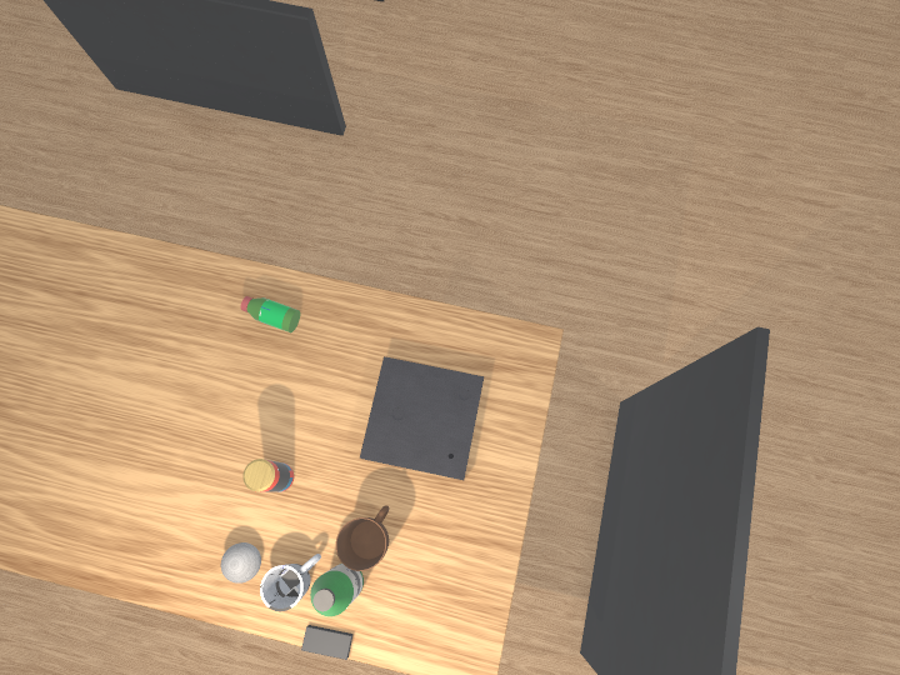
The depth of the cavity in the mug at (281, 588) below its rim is 7.7 centimetres.
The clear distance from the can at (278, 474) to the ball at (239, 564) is 9.4 centimetres.
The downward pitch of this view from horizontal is 75°.
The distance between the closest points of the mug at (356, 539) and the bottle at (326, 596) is 0.8 centimetres.
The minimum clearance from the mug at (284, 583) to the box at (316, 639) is 4.6 centimetres.
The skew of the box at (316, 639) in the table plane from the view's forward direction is 79°.
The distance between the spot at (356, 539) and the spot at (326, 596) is 20.3 centimetres.
